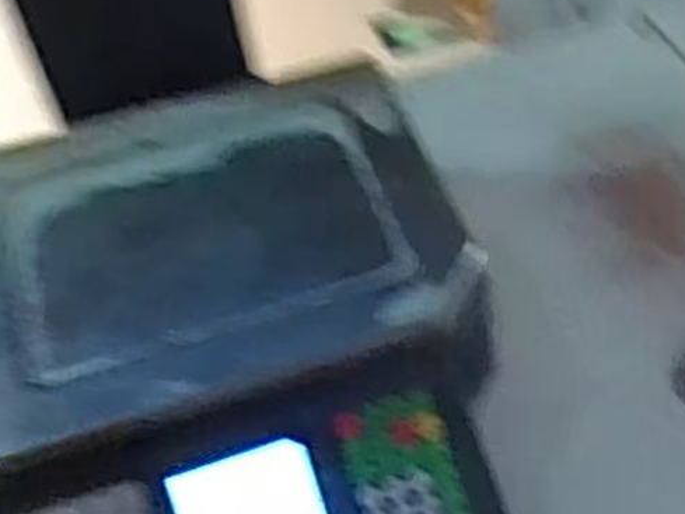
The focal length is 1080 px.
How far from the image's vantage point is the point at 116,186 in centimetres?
82.2

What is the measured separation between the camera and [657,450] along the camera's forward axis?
781 mm

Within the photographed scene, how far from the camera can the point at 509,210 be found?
978 millimetres

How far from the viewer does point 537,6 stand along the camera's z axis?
5.333ft

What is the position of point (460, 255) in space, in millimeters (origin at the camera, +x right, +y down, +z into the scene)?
(82, -1, 750)

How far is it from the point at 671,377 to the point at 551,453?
12.1 cm

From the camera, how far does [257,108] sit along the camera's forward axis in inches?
34.60

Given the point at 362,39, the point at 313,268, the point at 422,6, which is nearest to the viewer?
the point at 313,268

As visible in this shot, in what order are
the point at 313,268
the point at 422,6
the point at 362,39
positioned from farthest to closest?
the point at 362,39 > the point at 422,6 > the point at 313,268

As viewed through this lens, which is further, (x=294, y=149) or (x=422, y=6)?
(x=422, y=6)

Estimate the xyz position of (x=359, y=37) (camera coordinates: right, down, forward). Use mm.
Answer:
(45, -494, 2525)

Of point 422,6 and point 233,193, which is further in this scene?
point 422,6

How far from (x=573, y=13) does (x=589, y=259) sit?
2.405ft

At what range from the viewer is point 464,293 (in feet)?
2.400

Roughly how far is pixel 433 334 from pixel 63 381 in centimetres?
24.0

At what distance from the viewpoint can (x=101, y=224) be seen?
80.1 centimetres

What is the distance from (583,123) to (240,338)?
1.597 feet

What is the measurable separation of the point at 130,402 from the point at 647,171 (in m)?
0.530

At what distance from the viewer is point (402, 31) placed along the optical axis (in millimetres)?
2483

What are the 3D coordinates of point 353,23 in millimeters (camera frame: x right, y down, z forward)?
(32, -522, 2517)

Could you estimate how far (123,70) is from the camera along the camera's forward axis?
0.896 meters

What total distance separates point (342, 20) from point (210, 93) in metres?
1.662

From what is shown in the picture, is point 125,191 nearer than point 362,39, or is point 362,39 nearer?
point 125,191
